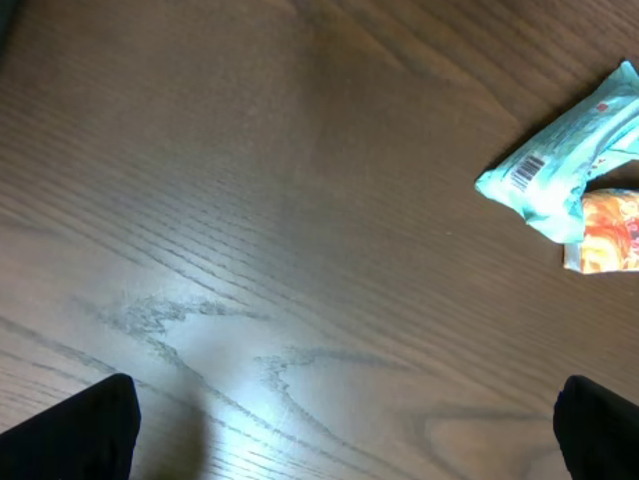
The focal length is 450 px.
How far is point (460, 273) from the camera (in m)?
0.313
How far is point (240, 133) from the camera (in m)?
0.279
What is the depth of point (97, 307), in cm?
28.7
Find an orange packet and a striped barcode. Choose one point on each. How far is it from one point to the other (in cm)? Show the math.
Orange packet: pixel (636, 226), depth ~ 29.0 cm
Striped barcode: pixel (526, 171), depth ~ 27.8 cm
Offset in the image plane ~ 8.5 cm
Depth offset = 29.0 - 27.8 = 1.2 cm
Total distance = sqrt(offset in the image plane**2 + depth offset**2) = sqrt(8.5**2 + 1.2**2) = 8.6 cm
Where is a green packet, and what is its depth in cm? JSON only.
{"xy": [617, 129], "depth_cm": 26.1}
